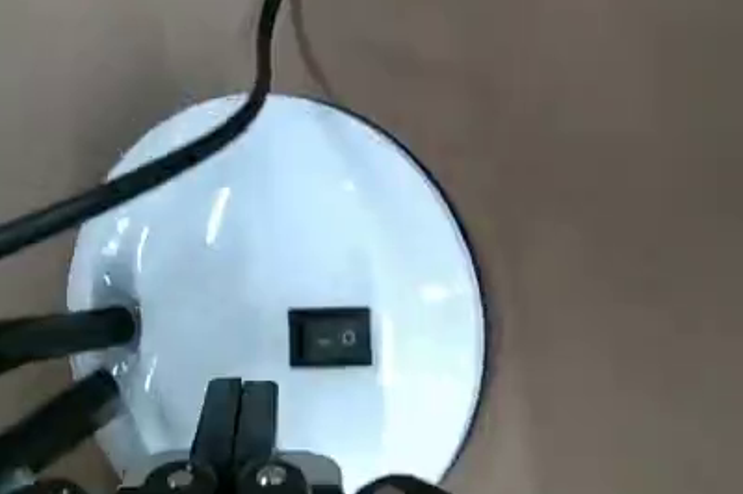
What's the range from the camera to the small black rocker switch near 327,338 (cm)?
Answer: 19.9 cm
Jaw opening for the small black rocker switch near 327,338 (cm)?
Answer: 1.6 cm
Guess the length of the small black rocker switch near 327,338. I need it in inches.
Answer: 0.9 in
